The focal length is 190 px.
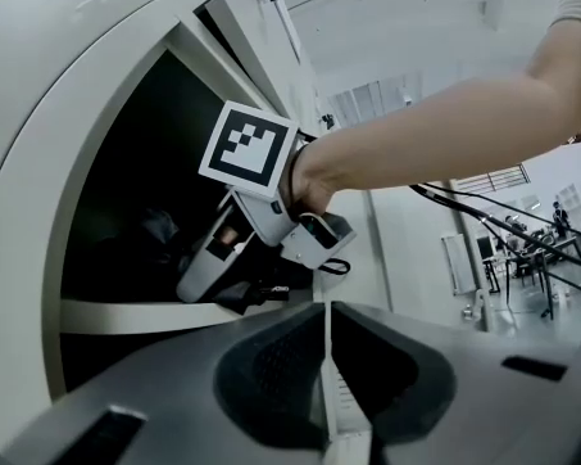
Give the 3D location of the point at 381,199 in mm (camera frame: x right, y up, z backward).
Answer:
(133, 47, -259)

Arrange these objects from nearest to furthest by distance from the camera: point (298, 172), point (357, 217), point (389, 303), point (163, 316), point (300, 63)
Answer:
point (163, 316), point (298, 172), point (389, 303), point (357, 217), point (300, 63)

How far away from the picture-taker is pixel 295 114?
0.890ft

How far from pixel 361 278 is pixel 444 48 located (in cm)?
168.3

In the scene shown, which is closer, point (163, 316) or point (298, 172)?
point (163, 316)

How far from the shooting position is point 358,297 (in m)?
0.236

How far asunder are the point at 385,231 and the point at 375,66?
58.88 inches

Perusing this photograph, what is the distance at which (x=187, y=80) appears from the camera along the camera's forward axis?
151 mm

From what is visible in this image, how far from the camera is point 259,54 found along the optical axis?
6.55 inches

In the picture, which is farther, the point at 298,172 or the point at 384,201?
the point at 384,201

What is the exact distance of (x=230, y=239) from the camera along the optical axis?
17.9cm

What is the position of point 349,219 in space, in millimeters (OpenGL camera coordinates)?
(83, 19, -264)

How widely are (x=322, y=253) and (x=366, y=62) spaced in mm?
1574

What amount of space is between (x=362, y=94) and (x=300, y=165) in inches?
160.79

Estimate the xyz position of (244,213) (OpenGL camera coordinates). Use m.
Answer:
(-0.039, 0.015, -0.163)

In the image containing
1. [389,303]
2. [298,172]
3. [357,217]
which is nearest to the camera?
[298,172]

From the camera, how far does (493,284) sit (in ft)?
7.176

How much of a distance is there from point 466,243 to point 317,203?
0.243 metres

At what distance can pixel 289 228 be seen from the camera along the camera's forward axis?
0.551 ft

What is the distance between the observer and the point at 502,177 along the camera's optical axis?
8.993 ft

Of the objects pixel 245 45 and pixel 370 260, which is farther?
pixel 370 260

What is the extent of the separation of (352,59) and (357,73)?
113 mm

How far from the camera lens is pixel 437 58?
794 mm
